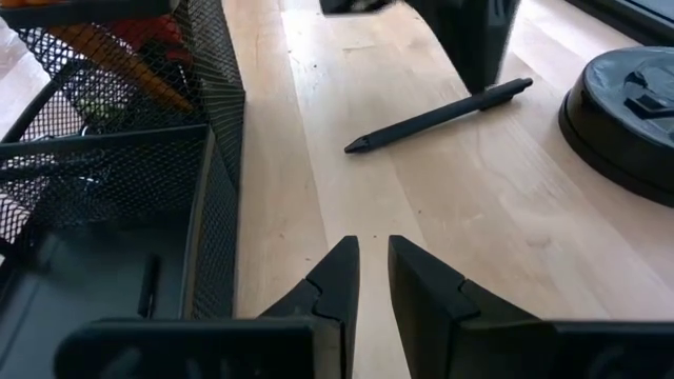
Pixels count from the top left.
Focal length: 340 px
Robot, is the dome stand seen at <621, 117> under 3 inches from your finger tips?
No
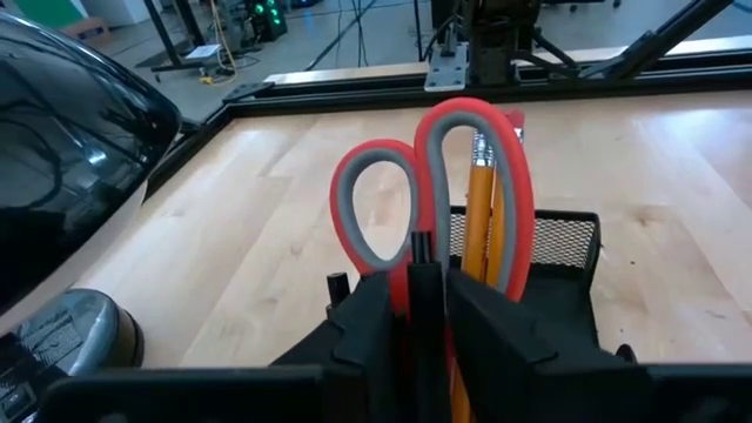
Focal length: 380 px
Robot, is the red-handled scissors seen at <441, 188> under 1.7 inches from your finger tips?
Yes
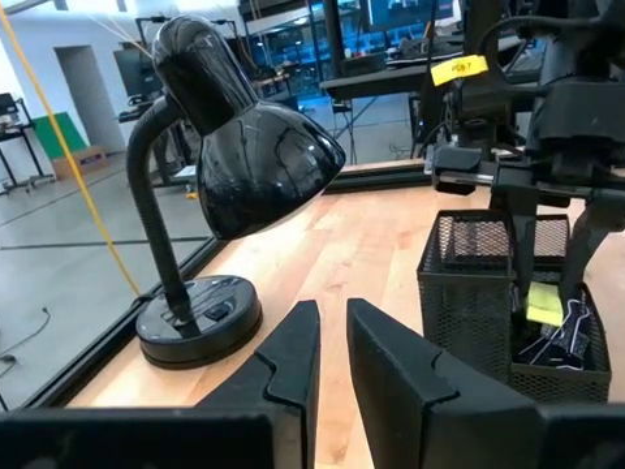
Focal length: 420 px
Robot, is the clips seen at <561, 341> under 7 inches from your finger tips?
No
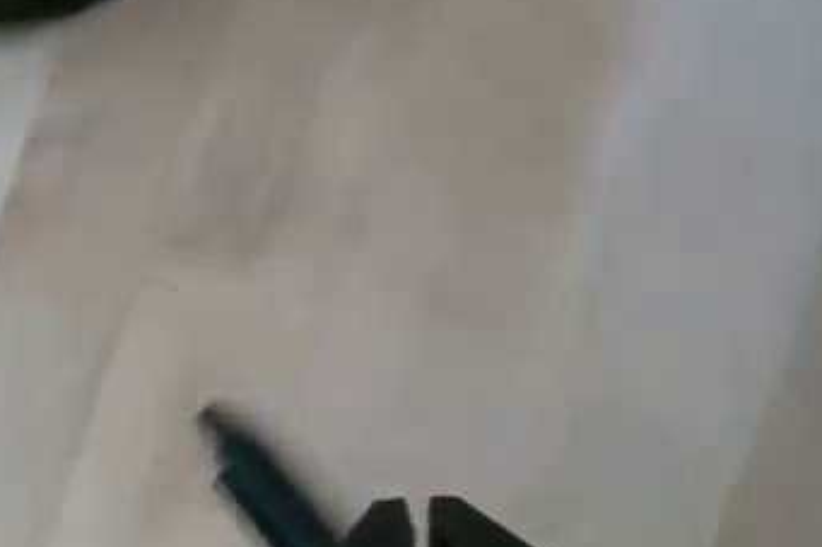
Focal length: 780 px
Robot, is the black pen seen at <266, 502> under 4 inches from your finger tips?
Yes
